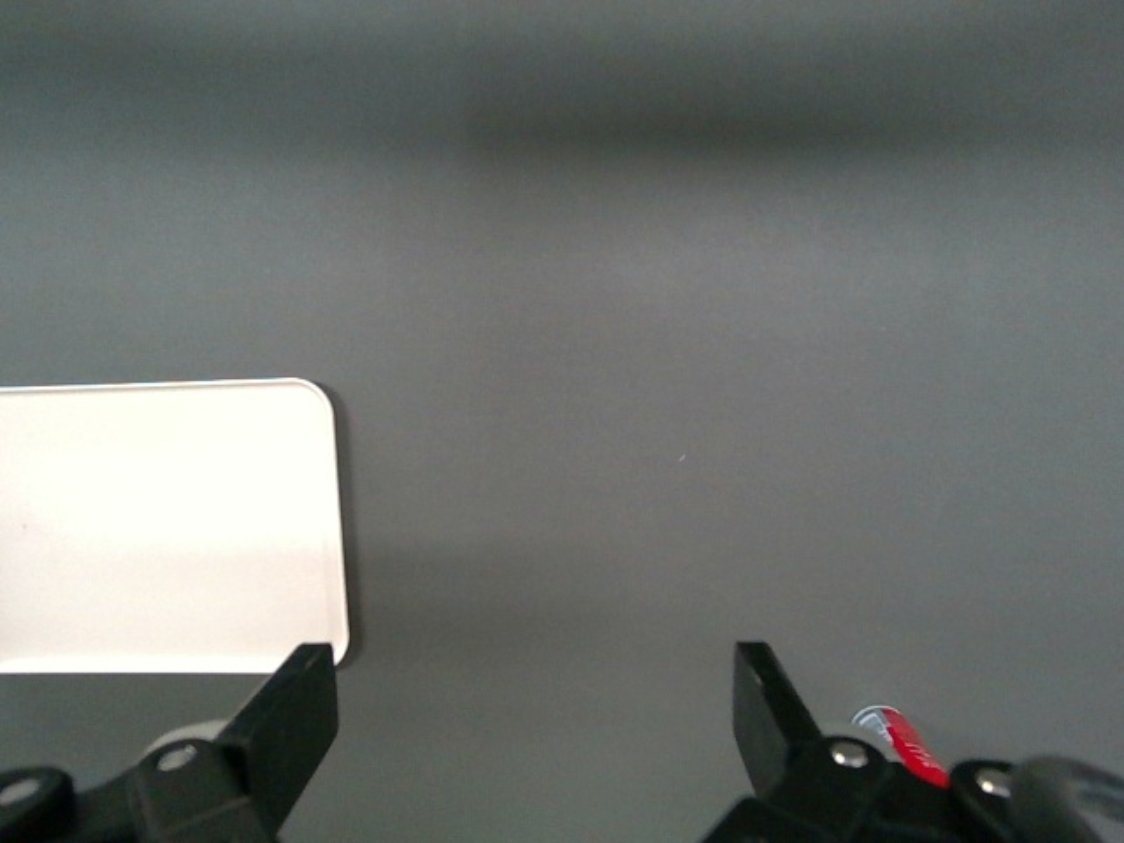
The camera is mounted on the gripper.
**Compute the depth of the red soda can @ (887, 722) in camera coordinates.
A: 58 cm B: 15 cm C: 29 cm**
A

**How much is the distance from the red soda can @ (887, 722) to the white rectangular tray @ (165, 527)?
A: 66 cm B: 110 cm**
A

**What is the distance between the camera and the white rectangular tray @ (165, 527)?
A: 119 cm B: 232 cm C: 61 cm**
C

